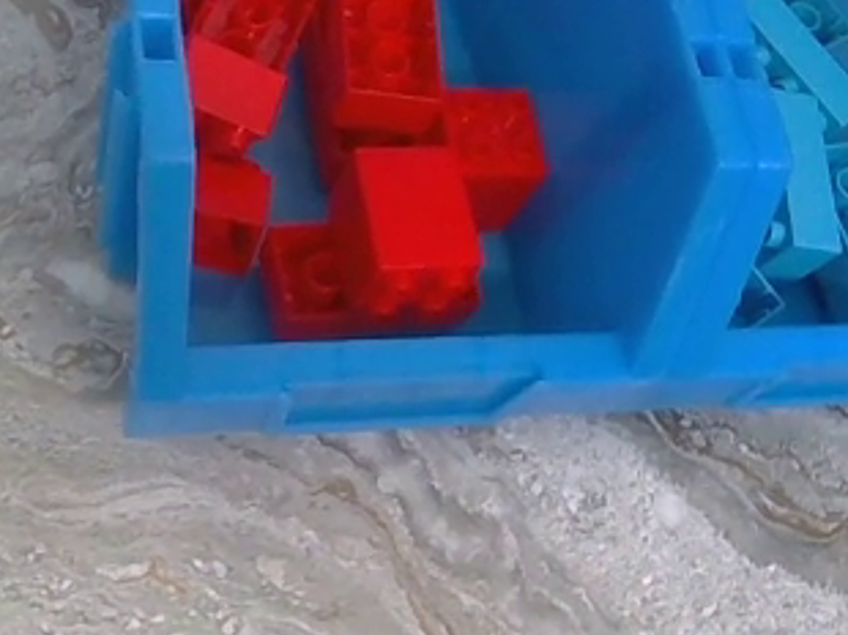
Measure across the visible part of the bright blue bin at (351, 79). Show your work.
Real size ~ 16.7 cm
Edges: (109, 98), (750, 49)
Apparent size = sqrt((750 - 109)**2 + (98 - 49)**2) = 643 px
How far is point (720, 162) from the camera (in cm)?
26.4
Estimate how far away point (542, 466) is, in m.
0.351
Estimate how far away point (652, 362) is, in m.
0.303
